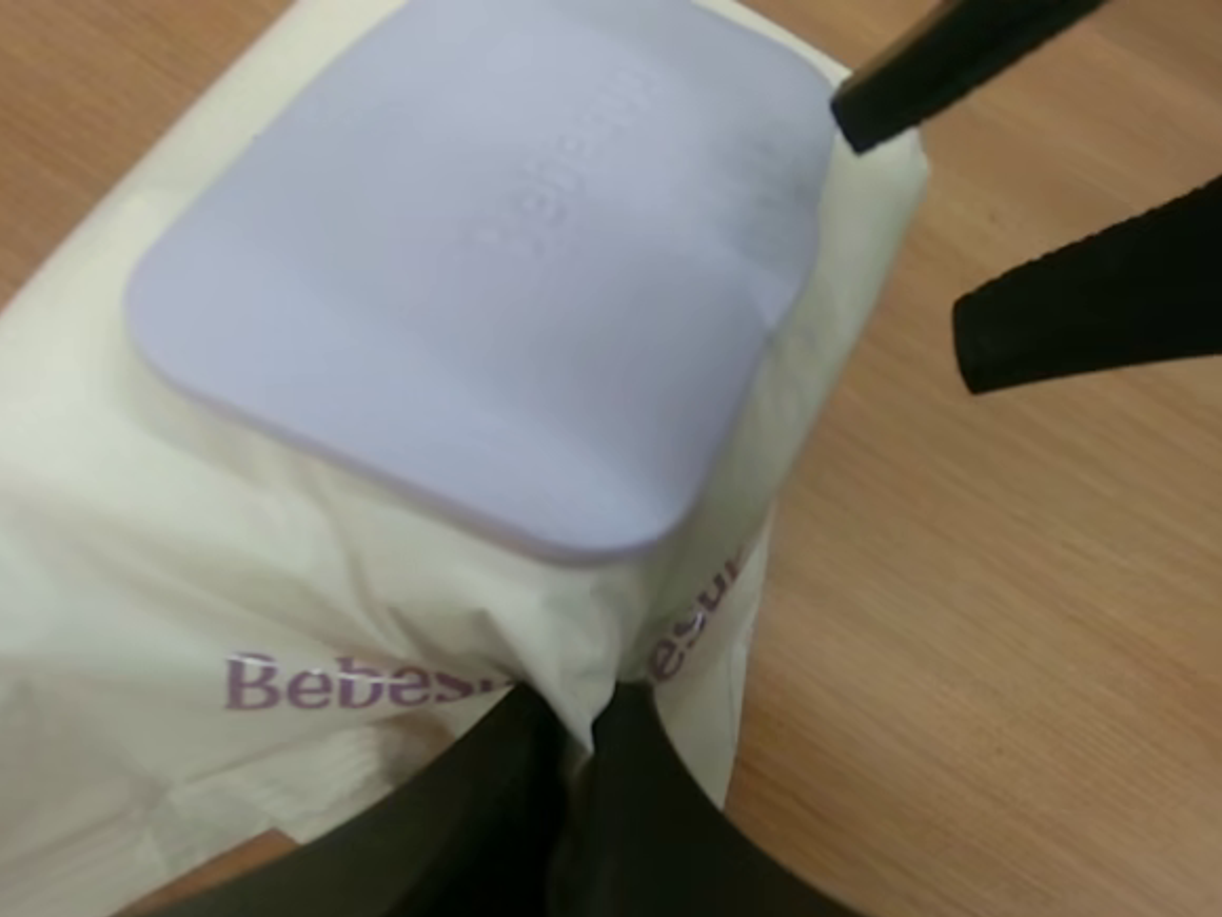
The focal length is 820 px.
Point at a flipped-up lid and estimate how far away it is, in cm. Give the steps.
Position in the image: (500, 268)
Opposite edges: (279, 118), (760, 353)
Apparent span = √((760 − 279)² + (353 − 118)²) = 535 px
True span ≈ 7.8 cm
Depth = focal length × true span / apparent span = 820 × 7.8 / 535 = 12.0 cm
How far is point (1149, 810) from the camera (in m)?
0.192
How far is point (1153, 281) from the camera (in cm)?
9.6
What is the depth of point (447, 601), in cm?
10.2
